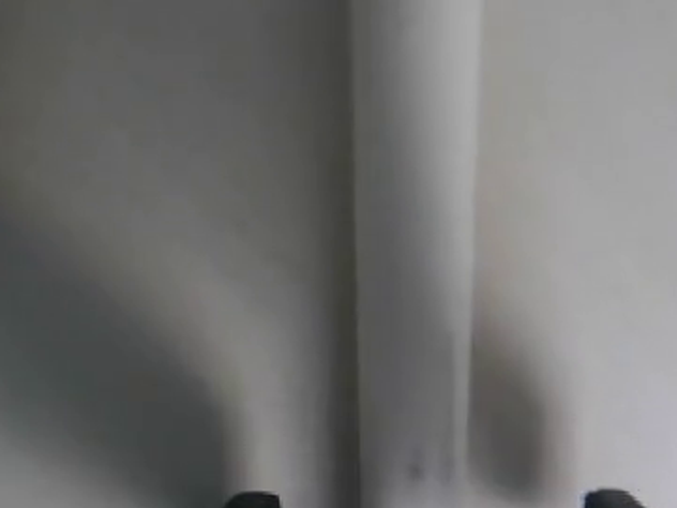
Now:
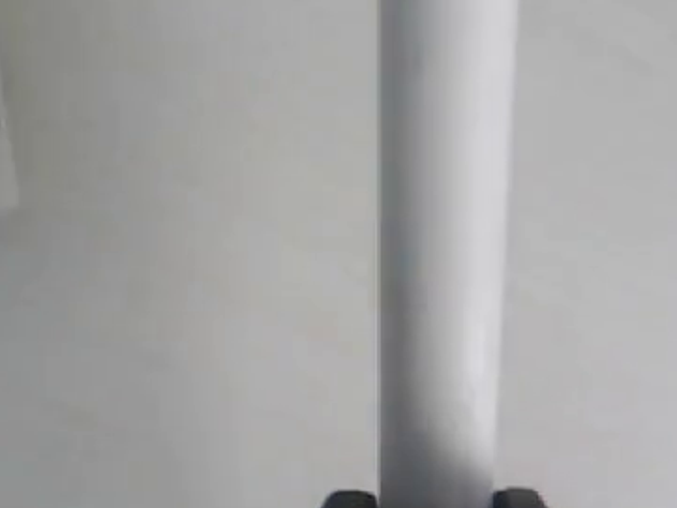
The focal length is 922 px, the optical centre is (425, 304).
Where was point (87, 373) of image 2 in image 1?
[30, 478]
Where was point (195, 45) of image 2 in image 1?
[331, 76]
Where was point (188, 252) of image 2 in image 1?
[226, 356]
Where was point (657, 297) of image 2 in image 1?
out of view
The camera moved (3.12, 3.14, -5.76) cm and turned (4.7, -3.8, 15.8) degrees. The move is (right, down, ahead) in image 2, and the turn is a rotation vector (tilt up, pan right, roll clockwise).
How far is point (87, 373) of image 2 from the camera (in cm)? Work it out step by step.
Match in image 1: (30, 478)
Lens distortion: small
Without the rotation = (30, 478) rotated by (-4.7, 3.8, -15.8) degrees = (163, 645)
Shift in y = 645 - 373 = 272 px
Pixels from centre = 645 - 304 = 341 px
Depth = (focal length * move down - pixels from centre * move ahead) / shift = (922 * 3.14 - 341 * (-5.76)) / 272 = (2895.08 - (-1964.16)) / 272 = 4859.24 / 272 = 17.9 cm
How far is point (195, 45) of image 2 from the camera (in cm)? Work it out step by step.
Match in image 1: (331, 76)
Lens distortion: small
Without the rotation = (331, 76) rotated by (-4.7, 3.8, -15.8) degrees = (346, 180)
Shift in x = 346 - 195 = 151 px
Pixels from centre = 346 - 425 = -79 px
Depth = (focal length * move right - pixels from centre * move ahead) / shift = (922 * 3.12 - (-79) * (-5.76)) / 151 = (2876.64 - 455.04) / 151 = 2421.6 / 151 = 16.0 cm
